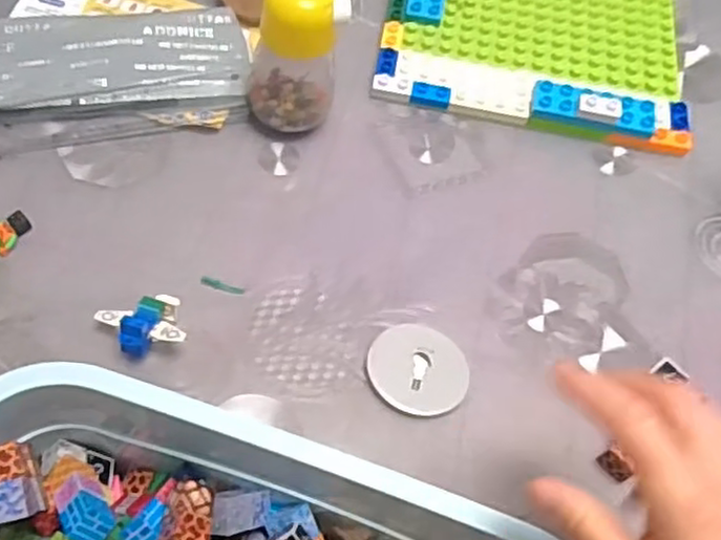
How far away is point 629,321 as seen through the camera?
21.67 inches

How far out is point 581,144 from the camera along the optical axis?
2.069 ft

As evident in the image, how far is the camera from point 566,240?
58.0 cm

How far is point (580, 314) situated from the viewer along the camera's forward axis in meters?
0.546

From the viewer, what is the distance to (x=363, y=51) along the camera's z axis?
25.32 inches

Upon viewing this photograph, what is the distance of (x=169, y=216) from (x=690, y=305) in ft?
1.238

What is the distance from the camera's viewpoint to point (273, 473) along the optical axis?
43.8 cm

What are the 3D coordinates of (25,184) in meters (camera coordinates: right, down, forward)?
(-0.250, -0.065, 0.519)

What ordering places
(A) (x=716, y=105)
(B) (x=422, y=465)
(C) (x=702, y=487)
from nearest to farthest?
(C) (x=702, y=487) → (B) (x=422, y=465) → (A) (x=716, y=105)

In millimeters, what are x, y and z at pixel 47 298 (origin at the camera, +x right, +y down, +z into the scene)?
(-214, 19, 474)

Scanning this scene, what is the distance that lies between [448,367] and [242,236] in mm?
172

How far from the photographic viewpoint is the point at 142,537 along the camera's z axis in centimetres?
37.2

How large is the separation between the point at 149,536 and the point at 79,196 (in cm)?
26.6

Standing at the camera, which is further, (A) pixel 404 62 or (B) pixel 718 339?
(A) pixel 404 62

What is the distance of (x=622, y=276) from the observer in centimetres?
57.1

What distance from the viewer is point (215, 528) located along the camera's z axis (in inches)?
15.26

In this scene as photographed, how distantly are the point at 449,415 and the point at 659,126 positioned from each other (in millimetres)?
309

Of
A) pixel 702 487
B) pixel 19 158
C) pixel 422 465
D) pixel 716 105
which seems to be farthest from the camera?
pixel 716 105

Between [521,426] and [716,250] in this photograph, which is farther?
[716,250]

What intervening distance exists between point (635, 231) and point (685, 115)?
119 millimetres

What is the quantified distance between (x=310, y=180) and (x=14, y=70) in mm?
243

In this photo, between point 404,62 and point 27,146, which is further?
point 404,62

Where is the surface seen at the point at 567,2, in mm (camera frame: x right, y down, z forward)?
(180, -241, 726)
